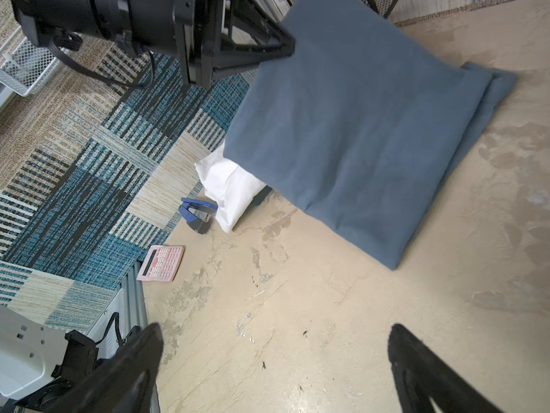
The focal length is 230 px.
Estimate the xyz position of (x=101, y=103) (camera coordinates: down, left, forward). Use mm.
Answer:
(-212, 382, 510)

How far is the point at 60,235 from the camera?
0.557 m

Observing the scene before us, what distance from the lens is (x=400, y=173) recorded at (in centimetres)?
23.9

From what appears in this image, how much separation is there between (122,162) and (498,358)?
699 millimetres

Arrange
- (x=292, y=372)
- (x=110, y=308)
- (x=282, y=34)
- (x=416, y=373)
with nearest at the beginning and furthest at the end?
(x=416, y=373) → (x=282, y=34) → (x=292, y=372) → (x=110, y=308)

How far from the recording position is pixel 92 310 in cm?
65.6

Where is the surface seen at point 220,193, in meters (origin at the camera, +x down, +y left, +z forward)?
(-0.025, 0.108, 0.462)

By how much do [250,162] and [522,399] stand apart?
0.269m

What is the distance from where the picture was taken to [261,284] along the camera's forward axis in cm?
33.7

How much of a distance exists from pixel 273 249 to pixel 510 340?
10.05 inches

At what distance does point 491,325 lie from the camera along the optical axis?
175 mm

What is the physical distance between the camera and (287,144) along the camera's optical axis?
247 millimetres

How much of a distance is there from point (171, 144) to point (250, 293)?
1.477ft

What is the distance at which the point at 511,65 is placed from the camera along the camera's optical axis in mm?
251

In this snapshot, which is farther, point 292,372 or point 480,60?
point 480,60

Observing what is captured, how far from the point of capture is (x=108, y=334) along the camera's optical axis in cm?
52.9

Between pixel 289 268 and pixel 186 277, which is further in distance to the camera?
pixel 186 277

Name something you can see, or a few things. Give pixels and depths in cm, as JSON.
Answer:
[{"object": "slate blue-grey t-shirt", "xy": [361, 143], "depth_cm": 23.7}, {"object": "blue stapler", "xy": [198, 212], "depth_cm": 51.7}, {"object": "white pillow", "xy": [228, 182], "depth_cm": 41.4}]
